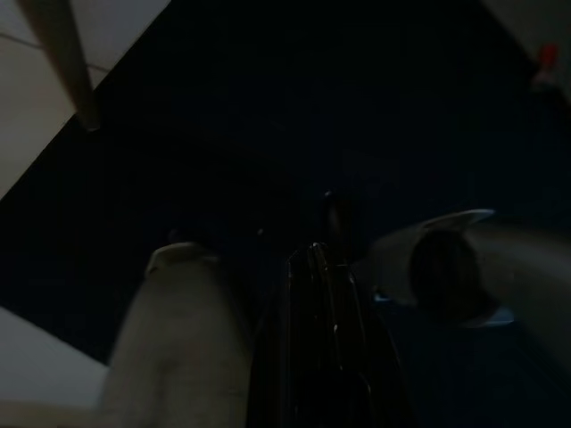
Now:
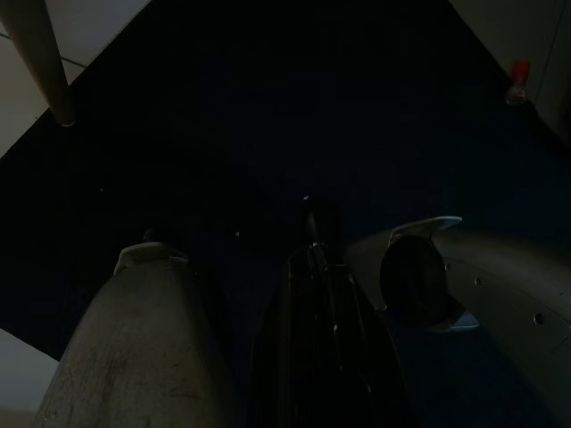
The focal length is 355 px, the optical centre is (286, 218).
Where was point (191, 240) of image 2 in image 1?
[214, 238]
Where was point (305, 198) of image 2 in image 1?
[327, 194]
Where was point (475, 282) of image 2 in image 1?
[509, 279]
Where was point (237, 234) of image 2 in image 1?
[259, 231]
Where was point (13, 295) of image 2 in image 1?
[48, 295]
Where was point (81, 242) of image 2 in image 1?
[109, 242]
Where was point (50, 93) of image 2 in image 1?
[77, 99]
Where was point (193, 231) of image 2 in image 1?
[216, 229]
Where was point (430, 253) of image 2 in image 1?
[460, 250]
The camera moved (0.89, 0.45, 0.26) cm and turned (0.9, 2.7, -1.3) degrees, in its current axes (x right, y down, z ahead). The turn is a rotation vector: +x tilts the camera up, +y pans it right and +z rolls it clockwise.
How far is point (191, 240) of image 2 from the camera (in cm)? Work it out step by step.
Same point in image 1: (214, 238)
Lens distortion: small
With the camera's turn undone = (214, 238) rotated by (-0.9, -2.7, 1.3) degrees = (196, 242)
Shift in x = 196 - 191 = 5 px, too small to triangulate
Depth by eye ≈ 61.0 cm
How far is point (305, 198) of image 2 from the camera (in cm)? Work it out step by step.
Same point in image 1: (327, 194)
Lens distortion: small
With the camera's turn undone = (327, 194) rotated by (-0.9, -2.7, 1.3) degrees = (311, 200)
Shift in x = 311 - 305 = 6 px, too small to triangulate
Depth by eye ≈ 65.5 cm
